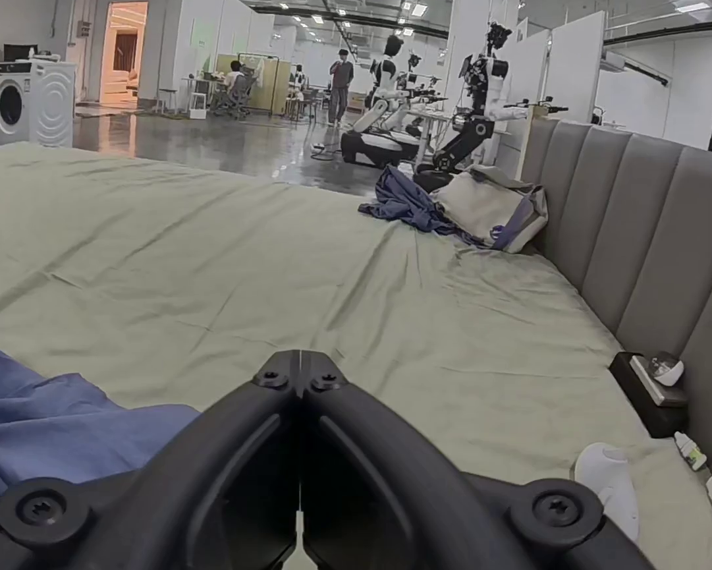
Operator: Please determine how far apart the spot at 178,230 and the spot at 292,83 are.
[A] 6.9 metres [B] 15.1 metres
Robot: A
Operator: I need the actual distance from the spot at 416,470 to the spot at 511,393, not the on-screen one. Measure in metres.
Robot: 0.4 metres
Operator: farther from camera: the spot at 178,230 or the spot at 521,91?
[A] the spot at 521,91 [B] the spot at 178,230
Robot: A
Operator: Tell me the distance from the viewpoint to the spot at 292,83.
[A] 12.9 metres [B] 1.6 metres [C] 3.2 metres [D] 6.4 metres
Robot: D
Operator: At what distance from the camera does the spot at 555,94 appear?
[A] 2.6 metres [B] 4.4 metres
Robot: A
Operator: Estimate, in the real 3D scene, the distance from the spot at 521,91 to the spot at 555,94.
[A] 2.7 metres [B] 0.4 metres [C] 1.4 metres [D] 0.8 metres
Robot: D
